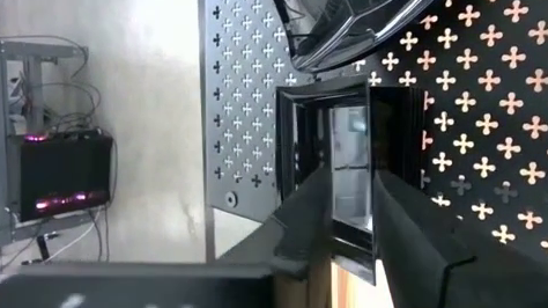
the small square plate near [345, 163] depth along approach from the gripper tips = 4.0 cm
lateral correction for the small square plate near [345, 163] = 0.2 cm left
